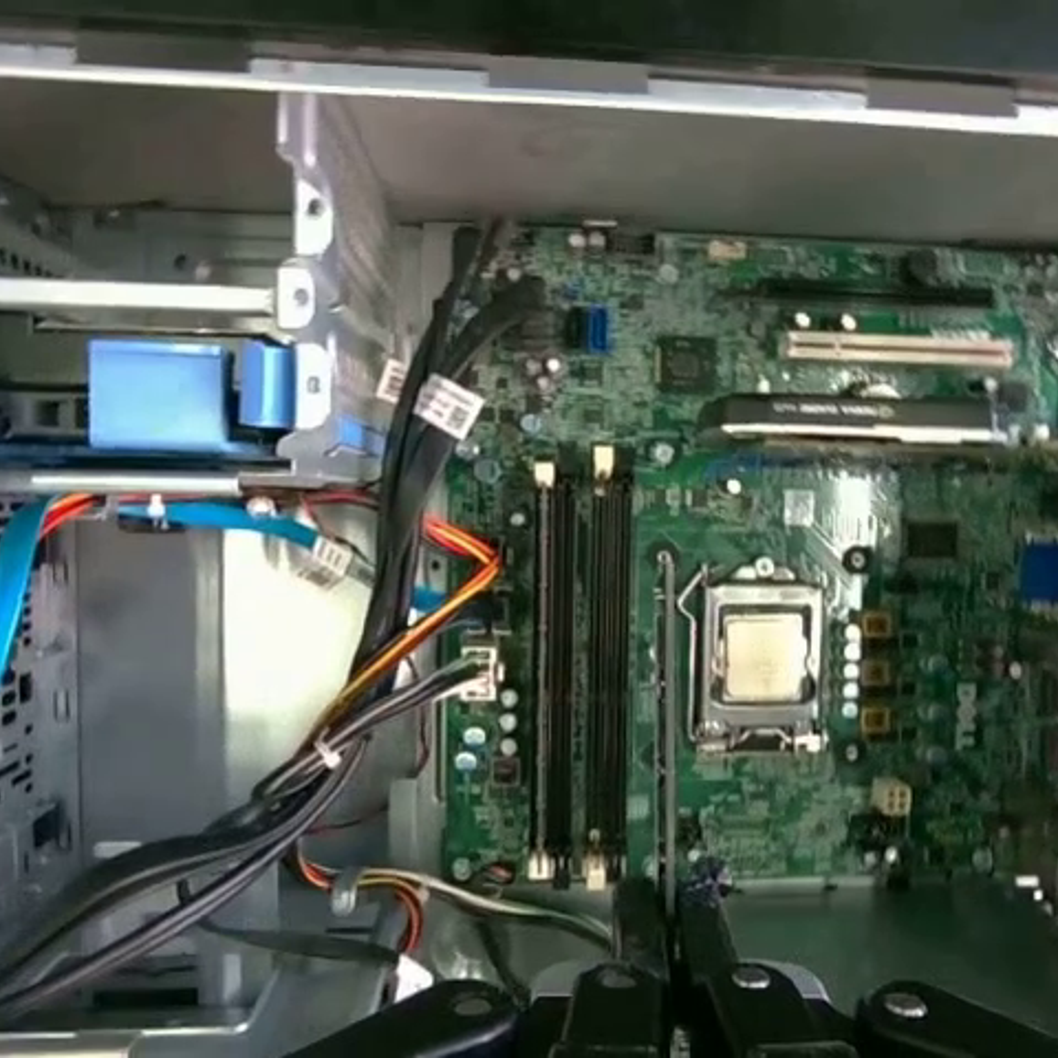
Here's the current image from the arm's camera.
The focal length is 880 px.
Hit the cpu socket from its right side, as seen in the image: would it move toward the picture's middle?
=> yes
Which way must the camera pan, left or right, for the cpu socket to leave the frame without ever passing the middle?
=> left
